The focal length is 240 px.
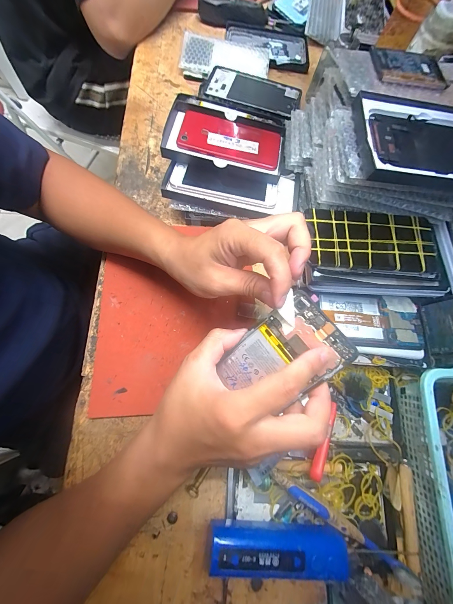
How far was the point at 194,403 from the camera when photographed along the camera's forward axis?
189 mm

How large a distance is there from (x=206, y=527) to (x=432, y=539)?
23.1 cm

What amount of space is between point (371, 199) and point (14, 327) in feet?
1.498

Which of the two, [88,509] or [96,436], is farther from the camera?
[96,436]

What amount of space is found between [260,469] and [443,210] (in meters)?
0.375

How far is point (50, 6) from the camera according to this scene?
1.568 ft

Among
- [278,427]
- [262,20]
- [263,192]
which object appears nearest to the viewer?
[278,427]

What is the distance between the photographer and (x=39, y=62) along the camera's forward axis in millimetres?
537

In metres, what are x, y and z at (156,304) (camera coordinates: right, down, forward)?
(-0.093, 0.003, 0.320)

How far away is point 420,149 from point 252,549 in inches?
17.16

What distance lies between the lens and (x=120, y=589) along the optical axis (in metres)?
0.235

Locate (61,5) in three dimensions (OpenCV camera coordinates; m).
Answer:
(-0.327, -0.588, 0.476)

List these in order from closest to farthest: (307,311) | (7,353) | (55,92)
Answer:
(307,311), (7,353), (55,92)

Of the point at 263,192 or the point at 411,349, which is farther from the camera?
the point at 263,192

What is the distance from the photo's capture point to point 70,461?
26.3cm

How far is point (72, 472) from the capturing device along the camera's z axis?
0.260 meters

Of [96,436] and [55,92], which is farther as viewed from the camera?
[55,92]

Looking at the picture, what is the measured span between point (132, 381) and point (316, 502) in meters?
0.241

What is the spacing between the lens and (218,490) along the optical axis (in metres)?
0.272

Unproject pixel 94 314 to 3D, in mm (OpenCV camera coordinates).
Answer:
(-171, 16, 311)

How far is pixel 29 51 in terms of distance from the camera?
52.1 centimetres

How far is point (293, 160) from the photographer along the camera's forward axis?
0.362 metres

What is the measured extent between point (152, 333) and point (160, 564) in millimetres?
238
